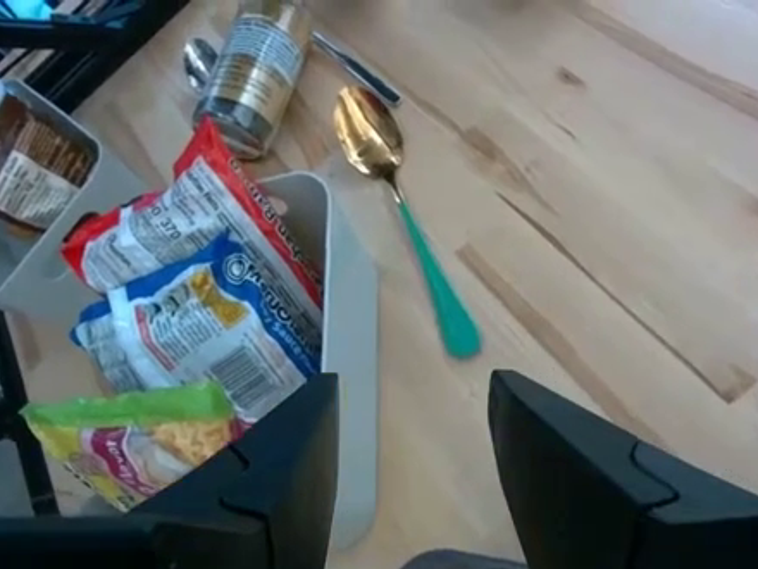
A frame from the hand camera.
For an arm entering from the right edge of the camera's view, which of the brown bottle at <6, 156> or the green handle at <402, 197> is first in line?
the green handle
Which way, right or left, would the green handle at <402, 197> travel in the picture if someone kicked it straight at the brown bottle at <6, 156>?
left
